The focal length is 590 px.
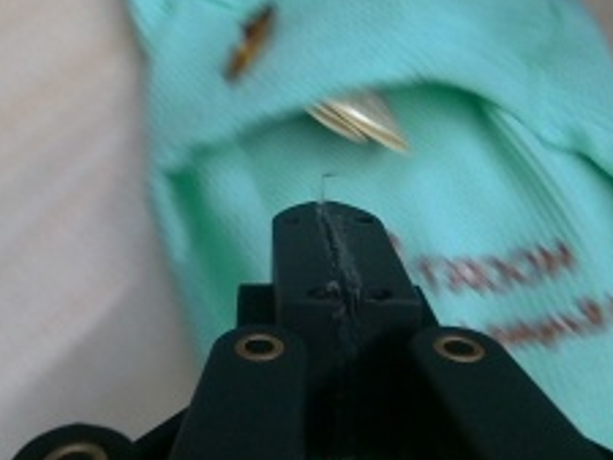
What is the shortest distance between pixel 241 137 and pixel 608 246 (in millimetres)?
104

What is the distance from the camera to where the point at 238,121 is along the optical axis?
6.01 inches

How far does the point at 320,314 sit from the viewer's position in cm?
7.4

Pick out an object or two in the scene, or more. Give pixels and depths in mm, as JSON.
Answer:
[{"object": "green cloth", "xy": [513, 148], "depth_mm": 167}]

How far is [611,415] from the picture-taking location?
0.156 m

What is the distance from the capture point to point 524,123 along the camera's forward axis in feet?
0.547

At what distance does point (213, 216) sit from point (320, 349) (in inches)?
3.29

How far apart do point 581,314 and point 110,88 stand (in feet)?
0.470

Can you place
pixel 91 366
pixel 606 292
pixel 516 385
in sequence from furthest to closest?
pixel 606 292 → pixel 91 366 → pixel 516 385

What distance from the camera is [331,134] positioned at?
0.548 feet

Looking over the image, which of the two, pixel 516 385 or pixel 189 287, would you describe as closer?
pixel 516 385

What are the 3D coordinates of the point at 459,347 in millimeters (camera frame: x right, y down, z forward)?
(17, 13, 70)

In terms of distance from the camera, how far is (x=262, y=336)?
0.230ft

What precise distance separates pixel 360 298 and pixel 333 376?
0.034 ft

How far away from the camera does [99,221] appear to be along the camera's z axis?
15.2 centimetres

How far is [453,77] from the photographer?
15.9 cm

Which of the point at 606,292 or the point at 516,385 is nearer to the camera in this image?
the point at 516,385

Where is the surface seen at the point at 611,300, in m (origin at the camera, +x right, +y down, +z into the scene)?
(0.080, 0.019, 0.161)
